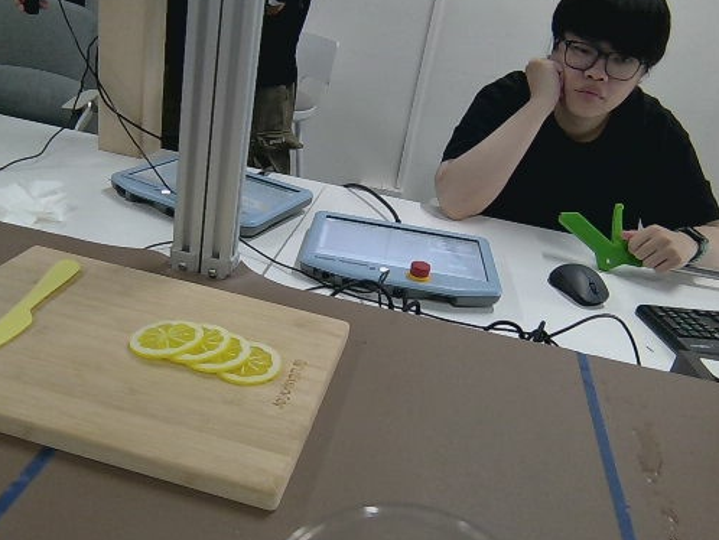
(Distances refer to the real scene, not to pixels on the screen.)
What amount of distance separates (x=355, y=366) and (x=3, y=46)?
2.316m

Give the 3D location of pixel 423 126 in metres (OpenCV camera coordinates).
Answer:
(0.241, -0.541, 2.541)

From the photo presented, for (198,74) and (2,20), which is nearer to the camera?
(198,74)

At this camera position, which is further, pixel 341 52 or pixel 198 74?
pixel 341 52

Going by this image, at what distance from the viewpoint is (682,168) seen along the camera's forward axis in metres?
1.343

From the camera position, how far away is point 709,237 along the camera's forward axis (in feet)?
4.217

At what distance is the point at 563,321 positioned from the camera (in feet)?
3.232

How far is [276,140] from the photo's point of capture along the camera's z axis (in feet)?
5.616

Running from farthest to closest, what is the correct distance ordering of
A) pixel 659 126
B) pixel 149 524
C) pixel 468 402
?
pixel 659 126
pixel 468 402
pixel 149 524

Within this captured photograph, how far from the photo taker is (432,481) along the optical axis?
47.9 cm

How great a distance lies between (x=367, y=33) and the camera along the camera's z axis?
7.974 ft

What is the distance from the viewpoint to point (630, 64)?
3.960 ft

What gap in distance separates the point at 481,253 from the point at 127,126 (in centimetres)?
73.9

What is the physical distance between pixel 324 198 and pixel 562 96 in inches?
19.36

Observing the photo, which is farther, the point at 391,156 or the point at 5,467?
the point at 391,156

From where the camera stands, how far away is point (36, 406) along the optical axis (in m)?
0.449

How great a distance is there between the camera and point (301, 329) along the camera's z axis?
602mm

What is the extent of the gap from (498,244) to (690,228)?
1.227 feet

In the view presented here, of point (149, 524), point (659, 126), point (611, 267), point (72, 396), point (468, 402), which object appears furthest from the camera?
point (659, 126)

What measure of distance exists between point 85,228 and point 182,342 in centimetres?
55.3

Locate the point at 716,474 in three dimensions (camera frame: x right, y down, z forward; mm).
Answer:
(290, 166, 548)

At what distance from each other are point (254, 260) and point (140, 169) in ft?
1.136

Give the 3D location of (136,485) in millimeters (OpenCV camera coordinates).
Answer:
(-144, 140, 424)
